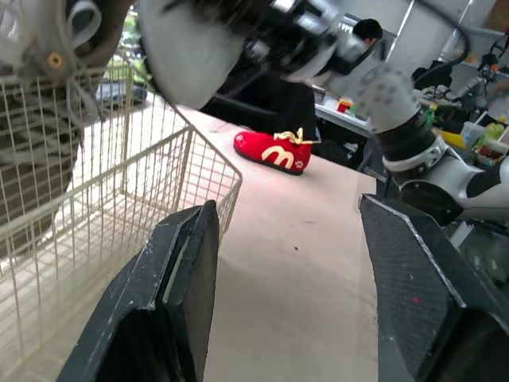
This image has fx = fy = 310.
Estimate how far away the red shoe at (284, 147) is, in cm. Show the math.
Physical span ≈ 14.6 cm
Edge pixels: (241, 132), (310, 156)
Apparent span = √((310 - 241)² + (156 - 132)²) = 73 px
Distance from the camera = focal length × physical span / apparent span = 310 × 14.6 / 73 = 62.0 cm
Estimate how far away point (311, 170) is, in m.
0.678
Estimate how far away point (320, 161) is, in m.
0.740
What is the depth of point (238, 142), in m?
0.614
